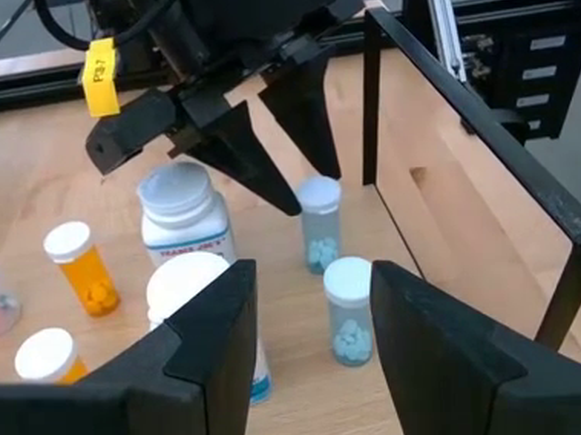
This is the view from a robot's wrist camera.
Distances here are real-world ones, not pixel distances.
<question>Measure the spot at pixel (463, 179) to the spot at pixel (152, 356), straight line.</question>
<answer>19.4 centimeters</answer>
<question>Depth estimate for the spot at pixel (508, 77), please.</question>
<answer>69.6 centimeters or so.</answer>
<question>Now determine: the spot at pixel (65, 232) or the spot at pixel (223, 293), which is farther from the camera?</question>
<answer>The spot at pixel (65, 232), by depth.</answer>
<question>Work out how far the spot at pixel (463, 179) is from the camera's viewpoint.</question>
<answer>22.9 centimeters.</answer>
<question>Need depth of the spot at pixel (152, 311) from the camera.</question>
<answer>20.8 centimeters.</answer>
